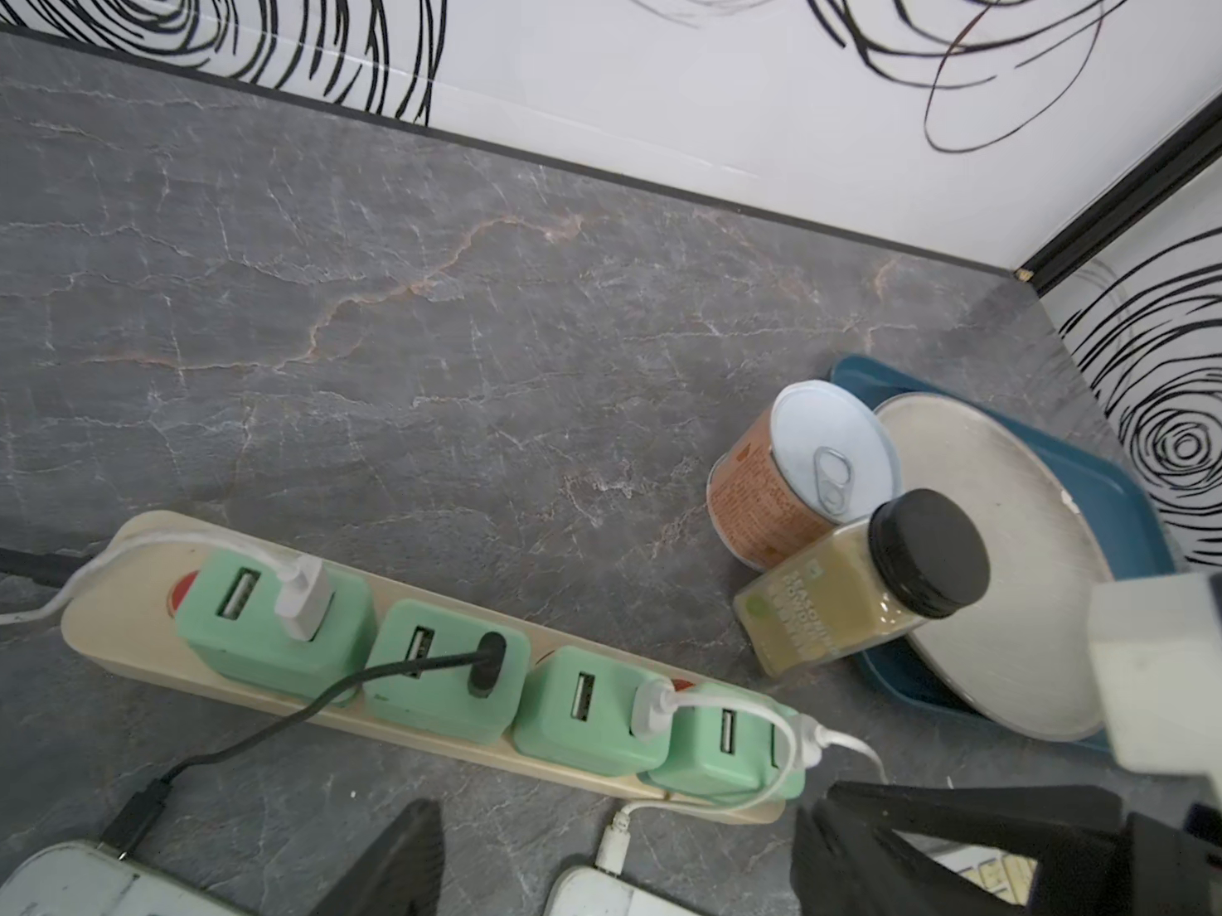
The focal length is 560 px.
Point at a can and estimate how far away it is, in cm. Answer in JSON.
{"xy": [807, 474], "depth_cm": 25.3}
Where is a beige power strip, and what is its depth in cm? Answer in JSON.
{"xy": [116, 616], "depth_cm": 16.7}
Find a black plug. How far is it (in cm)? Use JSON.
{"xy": [487, 671], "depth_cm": 14.5}
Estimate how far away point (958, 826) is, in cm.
17.0
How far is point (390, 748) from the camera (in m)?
0.20
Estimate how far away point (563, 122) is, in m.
0.39
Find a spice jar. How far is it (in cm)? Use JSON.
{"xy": [895, 568], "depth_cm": 19.3}
